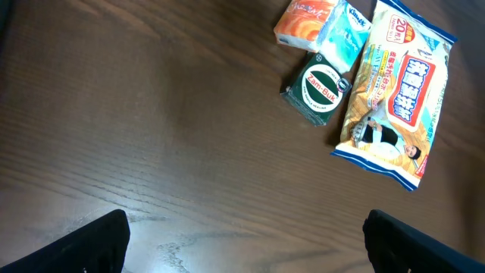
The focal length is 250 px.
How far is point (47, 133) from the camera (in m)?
0.233
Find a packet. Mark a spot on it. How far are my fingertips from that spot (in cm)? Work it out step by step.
Where the fingertips would meet: pixel (241, 224), depth ~ 9.5 cm
Packet: pixel (398, 93), depth ~ 30.0 cm
Forward = object depth - fingertip depth = 30.0 - 9.5 = 20.5 cm
Right of the fingertips ~ 19.0 cm
Down from the fingertips ~ -8.7 cm
Straight-line distance = sqrt(forward**2 + right**2 + down**2) = sqrt(20.5**2 + 19.0**2 + (-8.7)**2) = 29.3 cm
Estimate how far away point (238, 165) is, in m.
0.285
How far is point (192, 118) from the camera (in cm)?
27.0
